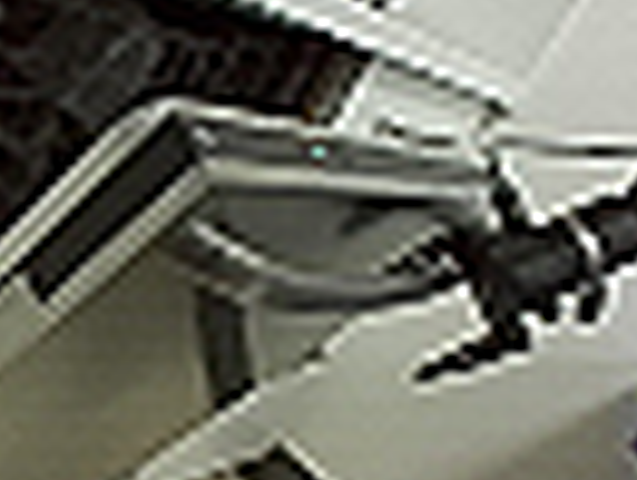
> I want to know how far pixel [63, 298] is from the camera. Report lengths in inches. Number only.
20
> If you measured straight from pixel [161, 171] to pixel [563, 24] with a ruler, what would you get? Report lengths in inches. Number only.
43
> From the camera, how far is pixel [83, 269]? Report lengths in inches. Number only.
20
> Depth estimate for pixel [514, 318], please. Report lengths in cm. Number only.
78
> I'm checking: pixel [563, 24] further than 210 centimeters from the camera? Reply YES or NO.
NO
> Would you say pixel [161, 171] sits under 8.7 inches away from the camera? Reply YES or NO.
NO
